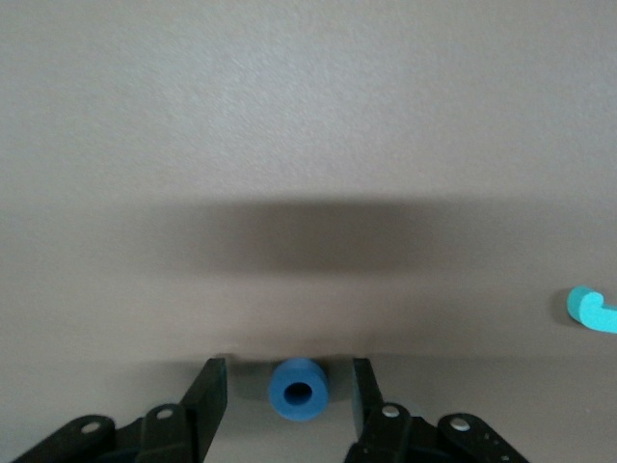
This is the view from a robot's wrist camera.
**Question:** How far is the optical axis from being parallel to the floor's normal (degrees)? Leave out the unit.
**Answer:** 9

